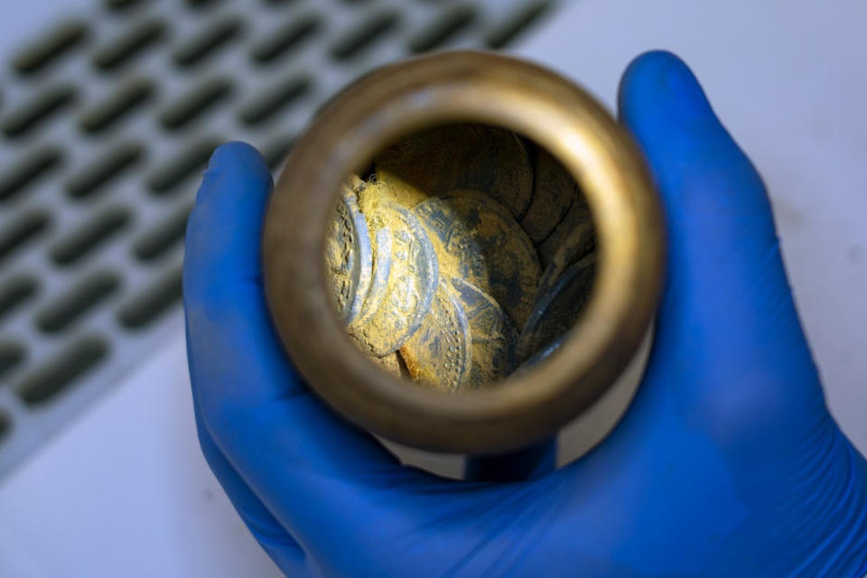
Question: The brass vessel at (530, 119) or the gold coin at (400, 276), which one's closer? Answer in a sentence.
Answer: Of the gold coin at (400, 276) and the brass vessel at (530, 119), the lower depth value goes to the brass vessel.

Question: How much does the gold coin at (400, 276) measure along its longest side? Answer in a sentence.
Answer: Lengthwise, the gold coin at (400, 276) comes in at around 3.5 centimetres.

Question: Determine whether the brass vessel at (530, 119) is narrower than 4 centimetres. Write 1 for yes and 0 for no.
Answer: 0

